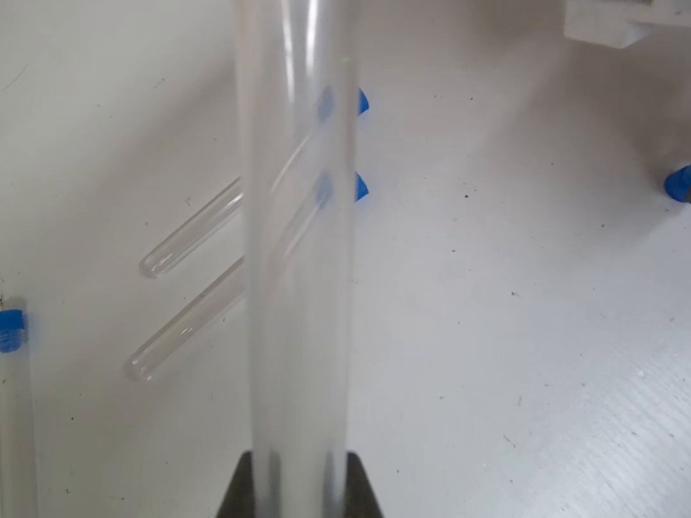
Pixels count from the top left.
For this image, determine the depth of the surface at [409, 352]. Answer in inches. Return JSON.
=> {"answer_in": 9}
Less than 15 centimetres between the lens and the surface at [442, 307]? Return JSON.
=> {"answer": false}
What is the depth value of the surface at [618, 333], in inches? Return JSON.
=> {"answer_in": 9}
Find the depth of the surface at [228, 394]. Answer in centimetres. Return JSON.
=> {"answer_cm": 23}
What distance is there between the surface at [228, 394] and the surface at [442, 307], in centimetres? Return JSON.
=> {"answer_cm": 12}
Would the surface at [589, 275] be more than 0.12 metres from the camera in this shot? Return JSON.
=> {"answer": true}
